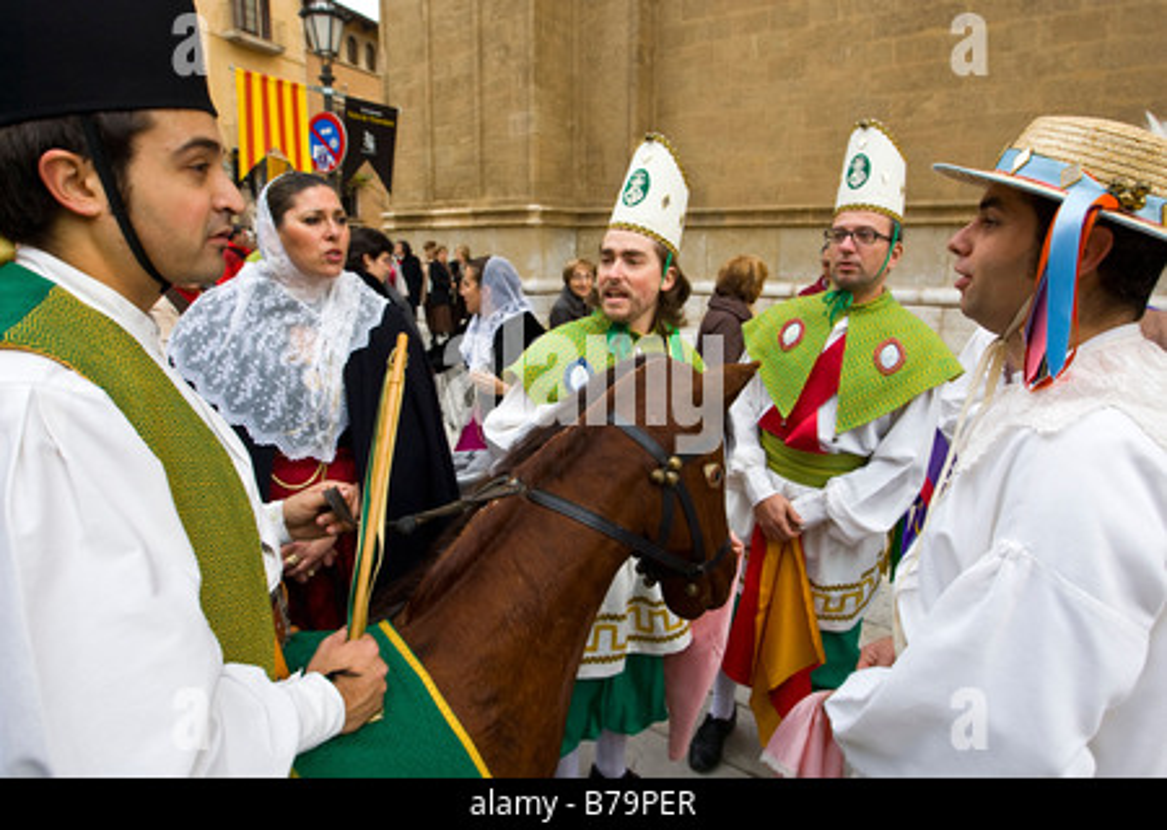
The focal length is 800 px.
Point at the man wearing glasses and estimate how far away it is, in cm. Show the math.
Pixel: (825, 450)
Edge pixels: (763, 740), (888, 133)
Apparent span = √((888 - 763)² + (740 - 133)²) = 620 px
True span ≈ 163.2 cm
Distance from the camera = focal length × true span / apparent span = 800 × 163.2 / 620 = 210.6 cm
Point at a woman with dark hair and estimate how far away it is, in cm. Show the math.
Pixel: (317, 382)
Edge pixels: (265, 190), (343, 621)
Apparent span = √((343 - 265)² + (621 - 190)²) = 438 px
True span ≈ 106.8 cm
Distance from the camera = focal length × true span / apparent span = 800 × 106.8 / 438 = 195.1 cm
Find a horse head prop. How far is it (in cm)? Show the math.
Pixel: (574, 551)
Edge pixels: (455, 711), (714, 369)
Apparent span = √((714 - 455)² + (711 - 369)²) = 429 px
True span ≈ 69.3 cm
Distance from the camera = focal length × true span / apparent span = 800 × 69.3 / 429 = 129.2 cm
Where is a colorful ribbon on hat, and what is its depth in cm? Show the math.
Pixel: (1061, 286)
Edge pixels: (1036, 387), (1087, 180)
Apparent span = √((1087 - 1036)² + (387 - 180)²) = 213 px
True span ≈ 28.7 cm
Distance from the camera = focal length × true span / apparent span = 800 × 28.7 / 213 = 107.8 cm
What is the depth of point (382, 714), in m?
1.11
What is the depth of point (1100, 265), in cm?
115.3
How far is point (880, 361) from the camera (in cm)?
205.0
